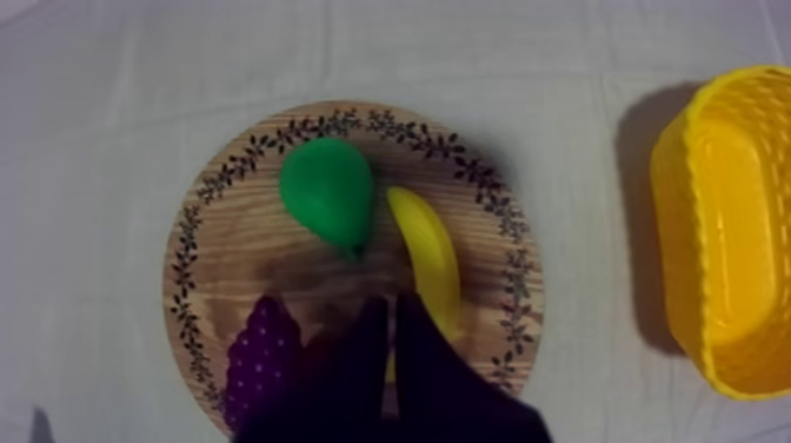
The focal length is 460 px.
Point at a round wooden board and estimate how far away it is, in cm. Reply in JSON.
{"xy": [230, 265], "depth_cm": 34.4}
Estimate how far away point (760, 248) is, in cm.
31.7
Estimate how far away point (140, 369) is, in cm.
34.7
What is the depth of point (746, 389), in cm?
22.3
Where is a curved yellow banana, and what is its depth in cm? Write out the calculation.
Position in the image: (430, 259)
Endpoints: (410, 191), (455, 333)
Size in pixels = √((455 − 410)² + (333 − 191)²) = 149 px
Physical size ≈ 10.3 cm
Distance = focal length × physical size ÷ size in pixels = 460 × 10.3 ÷ 149 = 31.8 cm
